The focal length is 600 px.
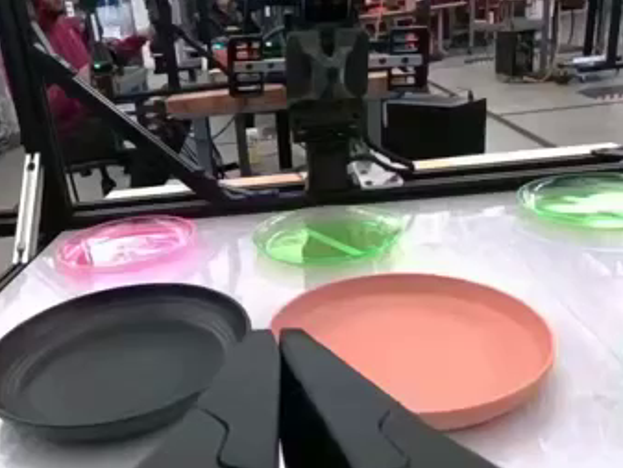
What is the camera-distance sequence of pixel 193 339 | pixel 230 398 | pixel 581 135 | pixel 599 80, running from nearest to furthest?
1. pixel 230 398
2. pixel 193 339
3. pixel 581 135
4. pixel 599 80

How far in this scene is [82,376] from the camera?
420 millimetres

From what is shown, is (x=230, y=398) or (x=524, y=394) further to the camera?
(x=524, y=394)

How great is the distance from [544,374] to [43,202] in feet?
2.099

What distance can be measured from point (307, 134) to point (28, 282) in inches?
14.34

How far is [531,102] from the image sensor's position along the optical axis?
14.344 feet

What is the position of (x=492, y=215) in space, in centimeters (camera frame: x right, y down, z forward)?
(18.8, -1.8, 67.7)

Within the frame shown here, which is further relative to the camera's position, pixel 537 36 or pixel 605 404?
pixel 537 36

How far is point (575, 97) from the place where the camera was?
4408 millimetres

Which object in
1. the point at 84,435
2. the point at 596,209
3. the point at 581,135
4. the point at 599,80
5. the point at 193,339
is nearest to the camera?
the point at 84,435

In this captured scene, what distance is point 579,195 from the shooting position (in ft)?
2.306

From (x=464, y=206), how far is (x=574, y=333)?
28.8cm

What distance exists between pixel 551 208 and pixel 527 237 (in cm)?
7.8

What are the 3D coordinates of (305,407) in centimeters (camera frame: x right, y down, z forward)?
(-0.1, 2.3, 7.8)

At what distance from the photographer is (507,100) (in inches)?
177.37

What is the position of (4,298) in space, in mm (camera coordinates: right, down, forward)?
(-309, 64, 562)

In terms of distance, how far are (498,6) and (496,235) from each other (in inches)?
195.72

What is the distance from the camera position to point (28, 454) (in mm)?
340

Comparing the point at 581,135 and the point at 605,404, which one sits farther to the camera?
the point at 581,135

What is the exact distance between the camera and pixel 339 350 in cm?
43.6

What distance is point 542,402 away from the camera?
0.372 metres

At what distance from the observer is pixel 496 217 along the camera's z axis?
671mm

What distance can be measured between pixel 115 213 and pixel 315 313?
0.415 m
